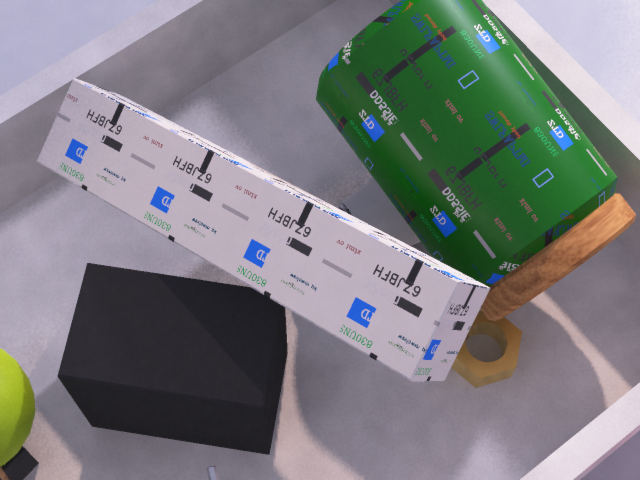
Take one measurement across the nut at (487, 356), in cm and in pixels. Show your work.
Real size ≈ 3.5 cm
Opposite edges: (474, 385), (506, 320)
Size in the image = √((506 − 474)² + (385 − 320)²) = 72 px
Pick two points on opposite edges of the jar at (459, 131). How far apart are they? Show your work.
Real size ≈ 13.6 cm
Opposite edges: (374, 20), (568, 273)
Size in the image = √((568 − 374)² + (273 − 20)²) = 319 px
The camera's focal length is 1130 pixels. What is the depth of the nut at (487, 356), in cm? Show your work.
Depth = focal length × real size / size in the image = 1130 × 3.5 / 72 = 54.9 cm
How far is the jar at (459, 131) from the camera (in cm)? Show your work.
Depth = focal length × real size / size in the image = 1130 × 13.6 / 319 = 48.2 cm
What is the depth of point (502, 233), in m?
0.476
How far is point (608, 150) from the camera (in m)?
0.543
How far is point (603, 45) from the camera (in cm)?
64.0
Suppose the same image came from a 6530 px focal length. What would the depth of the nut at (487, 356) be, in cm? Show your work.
Depth = focal length × real size / size in the image = 6530 × 3.5 / 72 = 317.4 cm
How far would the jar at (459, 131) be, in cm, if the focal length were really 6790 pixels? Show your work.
Depth = focal length × real size / size in the image = 6790 × 13.6 / 319 = 289.5 cm
